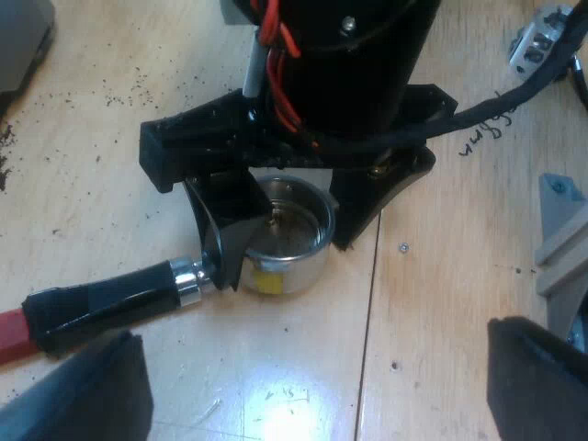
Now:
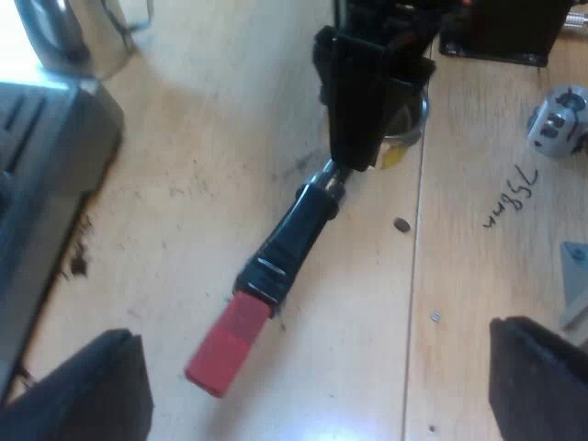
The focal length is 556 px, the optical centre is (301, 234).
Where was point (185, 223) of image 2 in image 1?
[123, 137]
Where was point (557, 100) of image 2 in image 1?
[545, 20]
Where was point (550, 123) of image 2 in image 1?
[536, 45]
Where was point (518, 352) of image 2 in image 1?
on the gripper
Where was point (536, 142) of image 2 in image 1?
[518, 68]
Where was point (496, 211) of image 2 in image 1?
[473, 139]
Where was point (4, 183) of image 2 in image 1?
out of view
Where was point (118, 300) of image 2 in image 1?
[42, 219]
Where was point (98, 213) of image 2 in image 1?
[22, 121]
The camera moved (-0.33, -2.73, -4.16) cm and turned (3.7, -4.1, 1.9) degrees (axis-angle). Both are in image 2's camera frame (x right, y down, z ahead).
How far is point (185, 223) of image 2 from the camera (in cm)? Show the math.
In image 1: (123, 137)
Lens distortion: small
With the camera's turn undone = (123, 137) rotated by (-3.7, 4.1, -1.9) degrees = (165, 180)
Disparity in y = 180 − 223 = -43 px
Pixels from centre = 180 − 234 = -54 px
Depth = (focal length × move down − pixels from centre × move ahead) ÷ disparity = (556 × (-2.73) − (-54) × (-4.16)) ÷ (-43) = (-1517.88 − 224.64) ÷ (-43) = -1742.52 ÷ (-43) = 40.5 cm
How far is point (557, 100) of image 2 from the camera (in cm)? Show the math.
In image 1: (545, 20)
Lens distortion: small
With the camera's turn undone = (545, 20) rotated by (-3.7, 4.1, -1.9) degrees = (581, 45)
Disparity in y = 45 − 100 = -55 px
Pixels from centre = 45 − 234 = -189 px
Depth = (focal length × move down − pixels from centre × move ahead) ÷ disparity = (556 × (-2.73) − (-189) × (-4.16)) ÷ (-55) = (-1517.88 − 786.24) ÷ (-55) = -2304.12 ÷ (-55) = 41.9 cm
